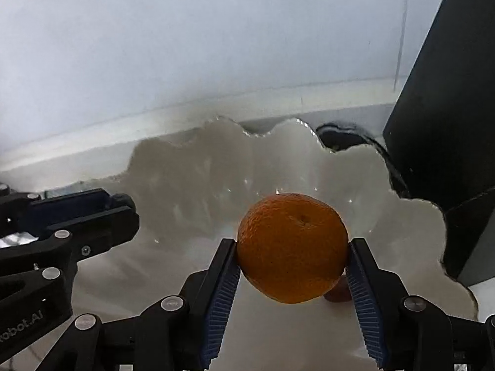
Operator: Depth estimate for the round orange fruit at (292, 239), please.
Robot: 10.7 centimetres
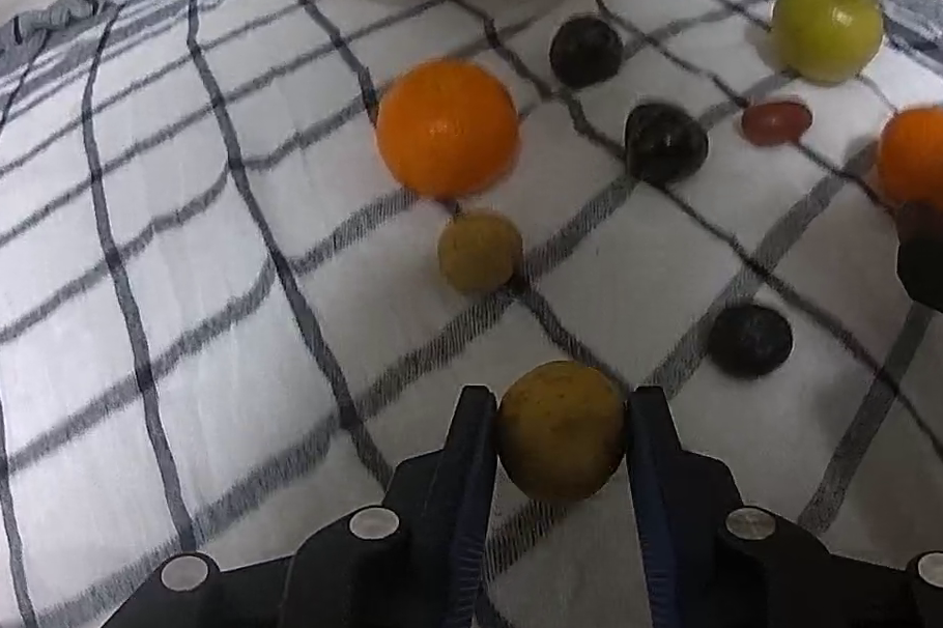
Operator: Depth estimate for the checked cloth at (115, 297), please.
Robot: 17.0 centimetres
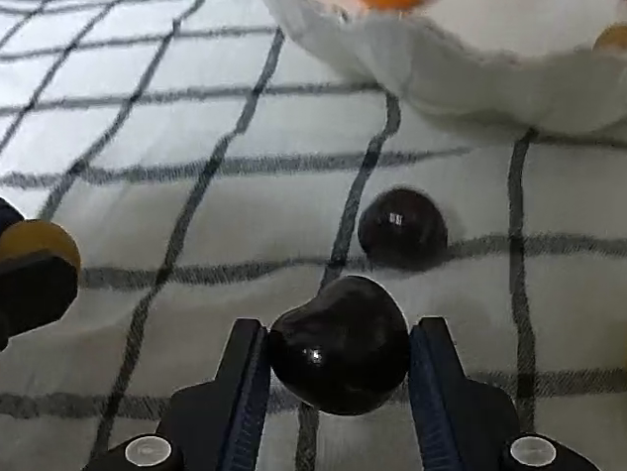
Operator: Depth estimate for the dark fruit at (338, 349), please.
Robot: 11.4 centimetres
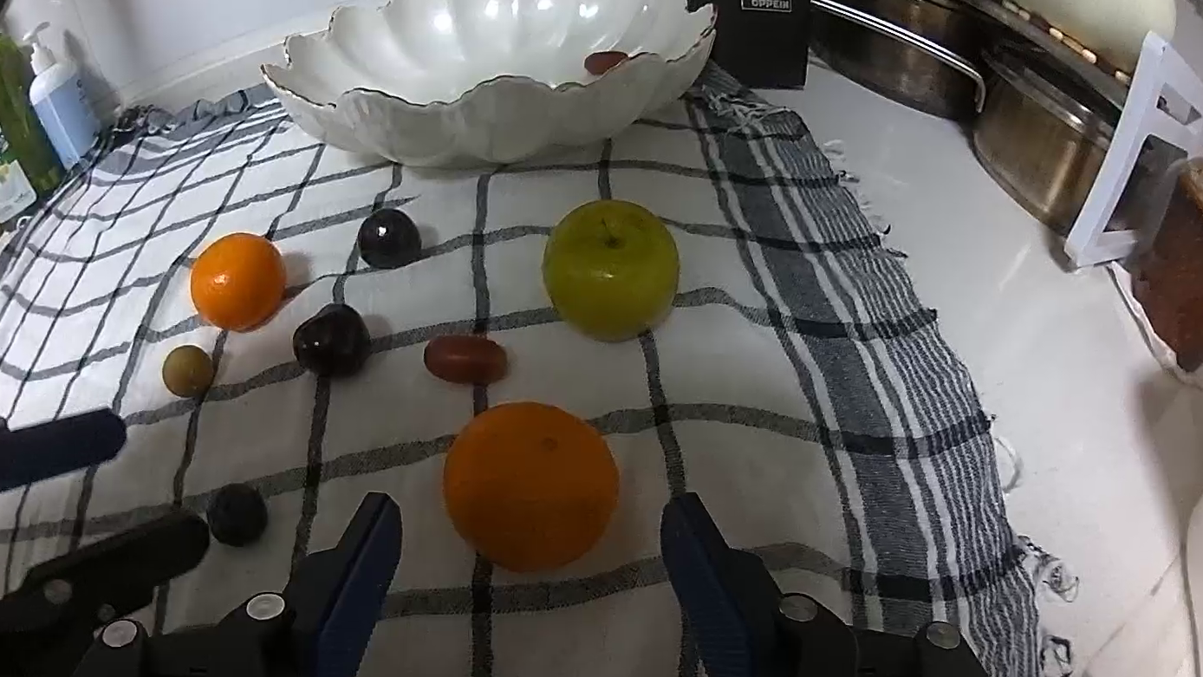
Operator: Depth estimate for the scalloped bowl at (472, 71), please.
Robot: 36.1 centimetres
